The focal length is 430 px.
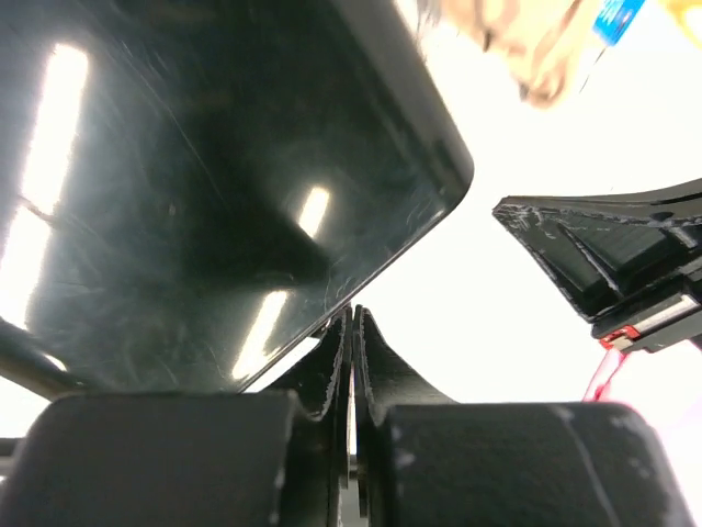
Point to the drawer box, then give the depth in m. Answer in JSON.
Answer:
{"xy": [219, 186], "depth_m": 0.132}

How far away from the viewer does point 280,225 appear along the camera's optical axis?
14.1 cm

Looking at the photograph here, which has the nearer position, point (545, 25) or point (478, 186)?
point (545, 25)

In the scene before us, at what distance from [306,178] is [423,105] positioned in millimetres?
45

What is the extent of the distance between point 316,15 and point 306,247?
6.9 centimetres

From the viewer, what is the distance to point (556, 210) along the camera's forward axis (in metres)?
0.23

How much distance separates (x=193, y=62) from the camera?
11.7 cm

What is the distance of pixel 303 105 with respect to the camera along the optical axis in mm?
129

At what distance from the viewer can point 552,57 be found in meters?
0.33

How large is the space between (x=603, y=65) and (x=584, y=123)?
5.3cm

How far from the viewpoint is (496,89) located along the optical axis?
14.51 inches

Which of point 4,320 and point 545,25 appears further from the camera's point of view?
point 545,25

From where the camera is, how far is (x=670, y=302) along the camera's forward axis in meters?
0.20

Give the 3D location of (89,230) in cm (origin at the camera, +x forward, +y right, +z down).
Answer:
(12.6, -7.9, -1.0)

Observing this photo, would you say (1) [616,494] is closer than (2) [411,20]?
Yes

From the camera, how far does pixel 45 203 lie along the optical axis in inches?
4.70

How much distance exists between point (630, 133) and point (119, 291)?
0.50 metres

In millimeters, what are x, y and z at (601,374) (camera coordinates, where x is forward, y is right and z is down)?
(605, 347, 156)
